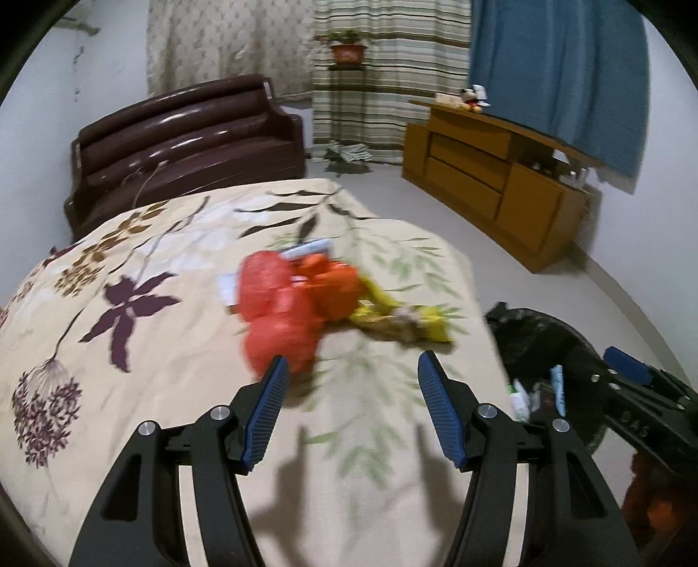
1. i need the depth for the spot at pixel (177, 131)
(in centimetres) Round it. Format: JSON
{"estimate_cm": 154}
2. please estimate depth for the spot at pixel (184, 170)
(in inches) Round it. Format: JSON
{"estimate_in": 56}
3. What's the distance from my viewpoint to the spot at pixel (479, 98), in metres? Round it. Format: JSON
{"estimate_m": 1.25}
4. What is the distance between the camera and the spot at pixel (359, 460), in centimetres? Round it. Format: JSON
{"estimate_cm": 12}
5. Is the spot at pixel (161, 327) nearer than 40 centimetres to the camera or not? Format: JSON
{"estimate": true}
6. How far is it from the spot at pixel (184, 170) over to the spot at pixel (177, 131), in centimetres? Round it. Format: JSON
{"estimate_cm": 58}
